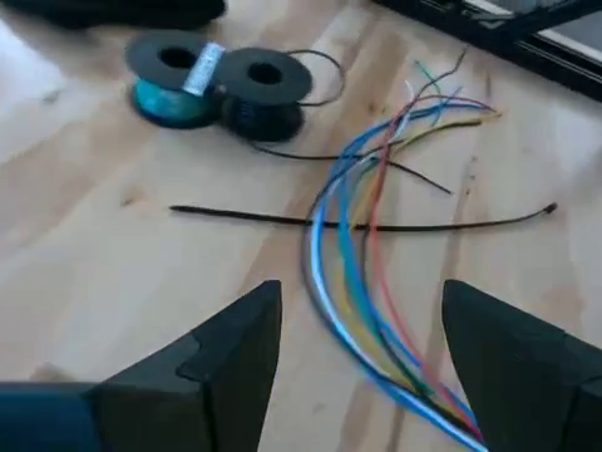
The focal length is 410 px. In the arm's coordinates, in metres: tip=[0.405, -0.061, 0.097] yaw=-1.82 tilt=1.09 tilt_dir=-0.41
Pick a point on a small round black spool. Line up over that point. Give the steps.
Small round black spool: at (262, 77)
Where the gripper would land: (278, 419)
Gap right in the picture ≈ -0.036 m
Gap up in the picture ≈ 0.219 m
Picture right, in the arm's axes = (cos(yaw), sin(yaw)) = (cos(-1.82), sin(-1.82)) = (-0.247, -0.969)
Picture up, in the arm's axes = (-sin(yaw), cos(yaw)) = (0.969, -0.247)
Move = gap right × picture right + gap up × picture up = -0.036 × (-0.247, -0.969) + 0.219 × (0.969, -0.247) = (0.221, -0.019) m
Target = tip + move = (0.405, -0.061) + (0.221, -0.019) = (0.626, -0.080) m
Distance to move = √(0.221² + (-0.019)²) = 0.222 m
Lined up to begin with (within 0.02 m)? 0.222 ≥ 0.02, so no
